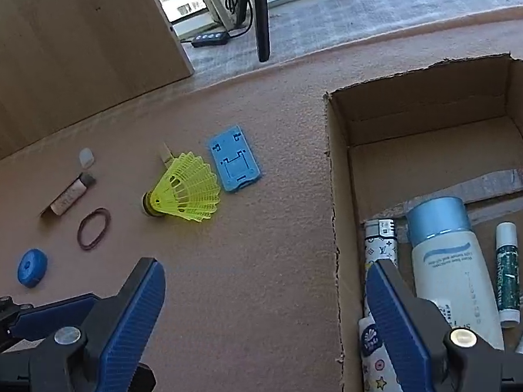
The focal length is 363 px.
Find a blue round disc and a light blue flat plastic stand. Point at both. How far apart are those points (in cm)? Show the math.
Blue round disc: at (31, 268), depth ≈ 35.1 cm
Light blue flat plastic stand: at (234, 159), depth ≈ 34.9 cm
Difference across the image ≈ 27.5 cm
Depth difference = 35.1 - 34.9 = 0.2 cm
Distance = √(difference across the image² + depth difference²) = √(27.5² + 0.2²) = 27.5 cm
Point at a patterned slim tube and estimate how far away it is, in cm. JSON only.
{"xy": [380, 241], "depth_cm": 23.3}
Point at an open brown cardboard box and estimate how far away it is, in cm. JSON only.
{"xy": [486, 91], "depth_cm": 25.1}
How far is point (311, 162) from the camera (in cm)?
31.9
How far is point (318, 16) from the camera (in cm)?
48.3
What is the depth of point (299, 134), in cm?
34.5
